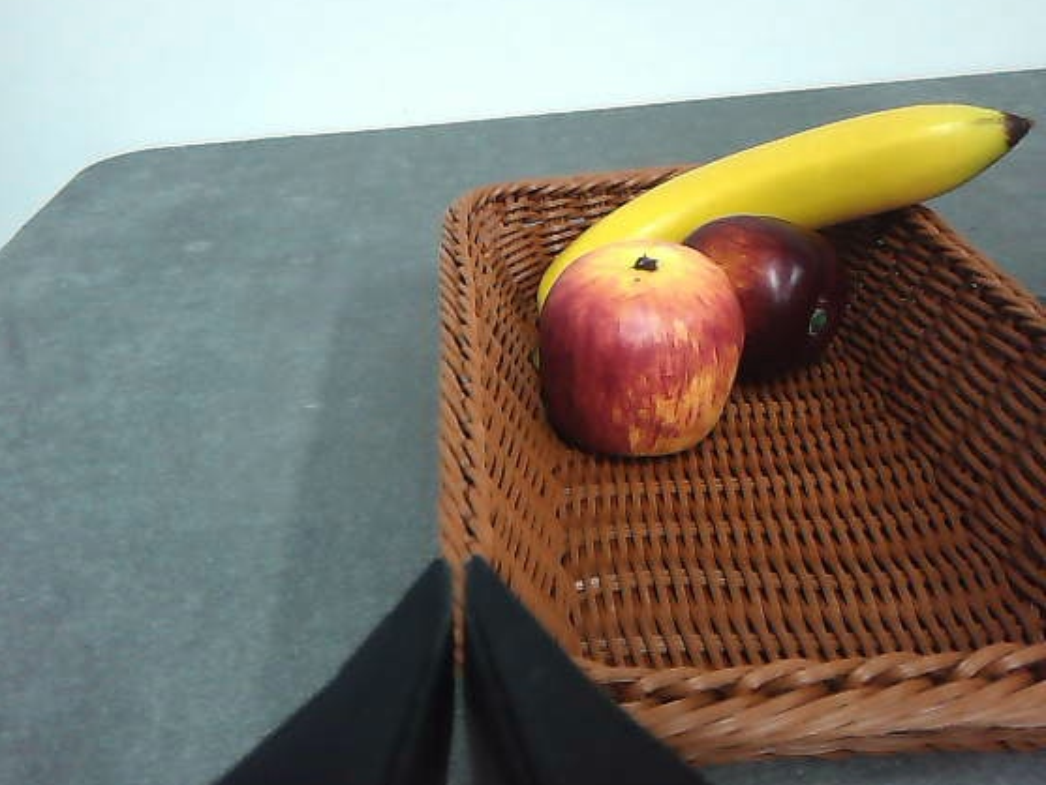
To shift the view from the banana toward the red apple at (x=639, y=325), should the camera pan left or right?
Left

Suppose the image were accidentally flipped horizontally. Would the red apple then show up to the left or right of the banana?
Right

